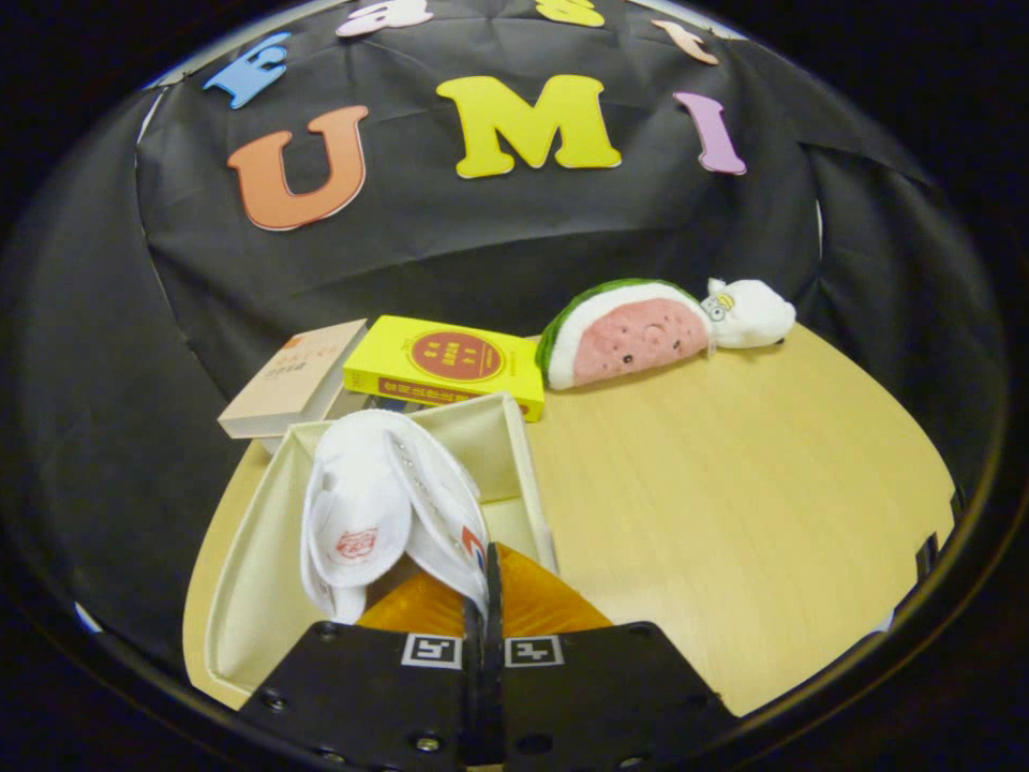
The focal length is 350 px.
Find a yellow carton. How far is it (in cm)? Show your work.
Pixel: (429, 362)
Edge pixels: (353, 350), (541, 381)
Span in pixels = sqrt((541 - 353)^2 + (381 - 350)^2) = 191 px
True span: about 26.9 cm
Distance from the camera = focal length * true span / span in pixels = 350 * 26.9 / 191 = 49.3 cm
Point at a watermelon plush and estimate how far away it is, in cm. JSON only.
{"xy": [635, 325], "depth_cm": 45.2}
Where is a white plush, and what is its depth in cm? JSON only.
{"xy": [754, 314], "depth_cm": 46.2}
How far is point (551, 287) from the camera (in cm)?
72.5
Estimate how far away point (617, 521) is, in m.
0.304
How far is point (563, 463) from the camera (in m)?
0.388
